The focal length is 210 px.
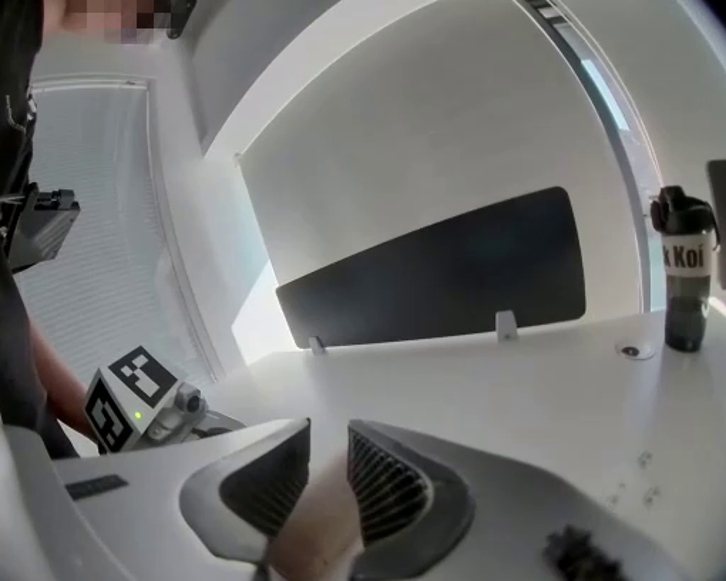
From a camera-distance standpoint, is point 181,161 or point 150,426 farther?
point 181,161

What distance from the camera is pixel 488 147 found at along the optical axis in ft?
1.547

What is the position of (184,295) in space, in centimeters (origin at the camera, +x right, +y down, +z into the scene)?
(-65.7, 0.6, 63.3)

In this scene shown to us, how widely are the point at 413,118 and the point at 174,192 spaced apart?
3.053 ft

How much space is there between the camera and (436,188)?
0.559 meters

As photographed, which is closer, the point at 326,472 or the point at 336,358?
the point at 326,472

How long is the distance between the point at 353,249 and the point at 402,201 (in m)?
0.218

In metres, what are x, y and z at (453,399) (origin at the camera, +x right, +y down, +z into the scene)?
(0.136, 0.155, 0.284)

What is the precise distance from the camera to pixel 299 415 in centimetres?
34.9

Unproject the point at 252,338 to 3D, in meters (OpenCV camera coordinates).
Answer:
(-0.470, 0.201, 0.824)

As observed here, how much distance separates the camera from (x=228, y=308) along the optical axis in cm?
76.7

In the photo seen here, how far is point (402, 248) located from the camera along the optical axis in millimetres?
452

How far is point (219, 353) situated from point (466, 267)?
2.803 feet

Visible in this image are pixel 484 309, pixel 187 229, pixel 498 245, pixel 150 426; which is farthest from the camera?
pixel 187 229

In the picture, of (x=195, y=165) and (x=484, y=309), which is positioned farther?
(x=195, y=165)

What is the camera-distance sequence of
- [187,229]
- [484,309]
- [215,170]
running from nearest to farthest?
[484,309]
[187,229]
[215,170]

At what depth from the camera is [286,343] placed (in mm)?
952

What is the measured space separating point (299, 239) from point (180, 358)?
0.643 m

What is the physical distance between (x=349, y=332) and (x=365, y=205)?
1.298 ft

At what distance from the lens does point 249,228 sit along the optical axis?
0.917 meters

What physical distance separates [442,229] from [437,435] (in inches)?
13.59

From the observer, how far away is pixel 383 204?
2.094 feet

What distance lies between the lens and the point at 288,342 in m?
0.959
